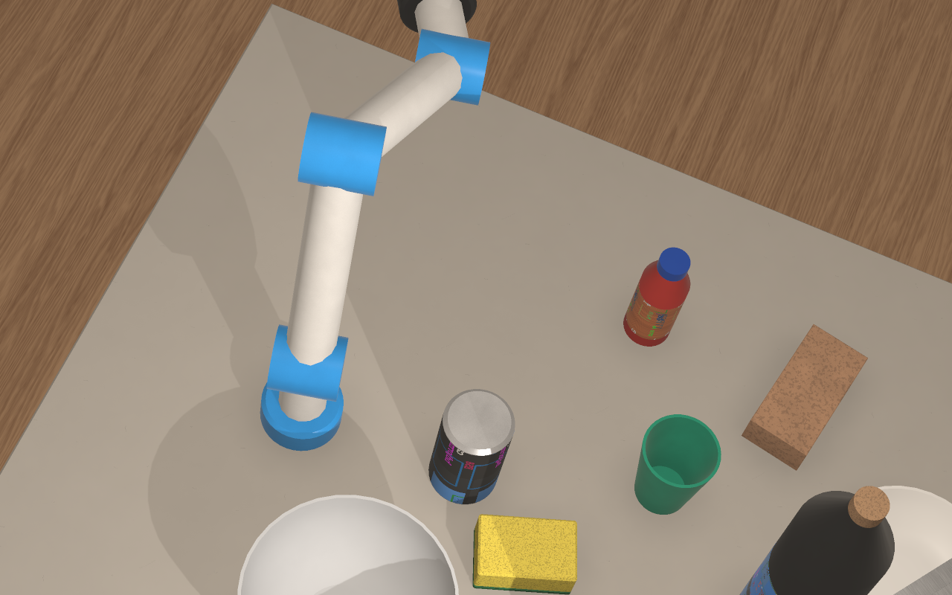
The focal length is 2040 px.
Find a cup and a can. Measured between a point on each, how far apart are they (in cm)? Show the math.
Cup: at (675, 462), depth ≈ 196.2 cm
Can: at (471, 446), depth ≈ 182.6 cm
Gap in the image plane ≈ 19.8 cm
Depth gap = 196.2 - 182.6 = 13.6 cm
Distance = sqrt(gap in the image plane^2 + depth gap^2) = sqrt(19.8^2 + 13.6^2) = 24.0 cm
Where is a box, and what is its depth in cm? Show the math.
Position in the image: (804, 397)
Edges: (769, 452), (840, 340)
Apparent size = sqrt((840 - 769)^2 + (452 - 340)^2) = 133 px
Real size ≈ 13.7 cm
Depth = focal length * real size / apparent size = 2040 * 13.7 / 133 = 210.1 cm
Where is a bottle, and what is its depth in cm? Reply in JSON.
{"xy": [830, 547], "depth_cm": 167.2}
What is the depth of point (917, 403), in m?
2.05
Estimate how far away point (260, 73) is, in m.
2.13
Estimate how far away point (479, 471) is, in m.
1.86
